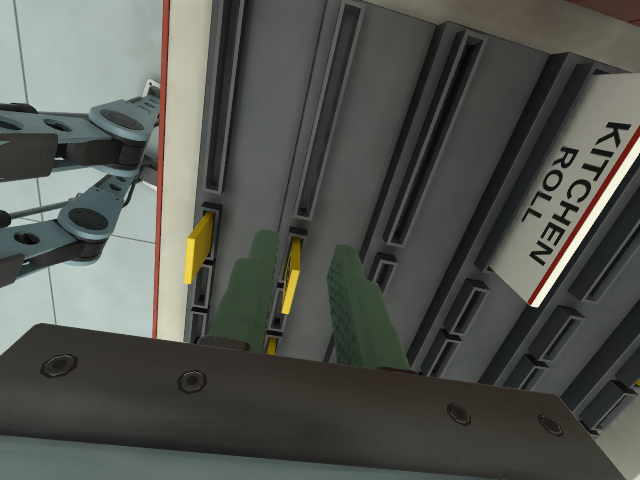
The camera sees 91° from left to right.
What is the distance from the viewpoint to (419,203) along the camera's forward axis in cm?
20.7

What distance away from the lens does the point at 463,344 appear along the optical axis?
0.260 metres

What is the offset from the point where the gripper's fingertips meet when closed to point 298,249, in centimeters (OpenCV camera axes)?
(-0.7, -0.1, 6.4)

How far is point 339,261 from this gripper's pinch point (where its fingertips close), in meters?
0.023

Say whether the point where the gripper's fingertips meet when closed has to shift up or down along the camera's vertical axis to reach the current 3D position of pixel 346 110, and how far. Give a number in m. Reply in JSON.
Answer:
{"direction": "up", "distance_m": 0.091}

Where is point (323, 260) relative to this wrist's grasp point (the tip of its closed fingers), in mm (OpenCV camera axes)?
(11, 9, 99)

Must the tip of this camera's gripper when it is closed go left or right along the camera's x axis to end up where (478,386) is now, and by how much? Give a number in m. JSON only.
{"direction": "right", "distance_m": 0.043}

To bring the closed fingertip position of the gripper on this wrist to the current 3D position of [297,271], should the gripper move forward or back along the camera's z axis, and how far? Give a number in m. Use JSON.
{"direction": "forward", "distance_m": 0.040}

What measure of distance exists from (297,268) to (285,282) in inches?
1.34

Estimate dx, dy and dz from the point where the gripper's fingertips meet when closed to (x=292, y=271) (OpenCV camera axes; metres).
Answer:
(-0.009, 0.012, 0.040)

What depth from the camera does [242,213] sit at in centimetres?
24.6

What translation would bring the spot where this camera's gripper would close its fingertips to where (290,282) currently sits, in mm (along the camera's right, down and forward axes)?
(-10, 19, 43)

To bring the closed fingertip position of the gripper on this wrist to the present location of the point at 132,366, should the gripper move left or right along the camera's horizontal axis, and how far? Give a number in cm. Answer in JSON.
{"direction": "left", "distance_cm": 2.4}

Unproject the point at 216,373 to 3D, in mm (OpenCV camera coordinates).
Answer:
(-19, 24, 57)

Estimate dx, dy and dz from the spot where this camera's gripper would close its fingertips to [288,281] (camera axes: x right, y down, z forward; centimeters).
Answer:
(-1.2, 1.8, 4.6)

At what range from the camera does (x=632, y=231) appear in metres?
0.192

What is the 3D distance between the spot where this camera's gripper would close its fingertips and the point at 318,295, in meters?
0.120

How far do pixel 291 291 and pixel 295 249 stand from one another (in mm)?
31

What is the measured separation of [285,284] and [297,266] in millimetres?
29

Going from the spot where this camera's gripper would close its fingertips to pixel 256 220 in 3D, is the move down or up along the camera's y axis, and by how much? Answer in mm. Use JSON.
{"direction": "up", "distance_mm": 23}
